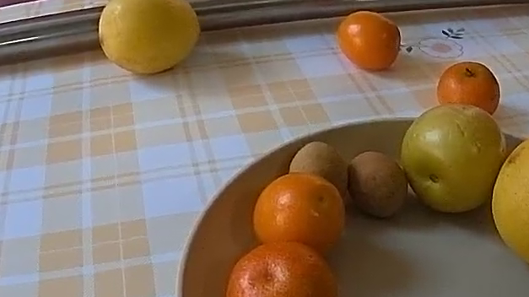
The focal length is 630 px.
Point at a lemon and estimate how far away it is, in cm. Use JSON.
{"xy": [149, 28], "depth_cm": 36.7}
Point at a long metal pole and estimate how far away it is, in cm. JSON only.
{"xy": [290, 1], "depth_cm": 42.3}
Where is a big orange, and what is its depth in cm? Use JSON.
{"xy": [276, 283], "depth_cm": 20.4}
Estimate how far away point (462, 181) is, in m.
0.240
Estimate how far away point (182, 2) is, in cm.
38.2
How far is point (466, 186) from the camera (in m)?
0.240
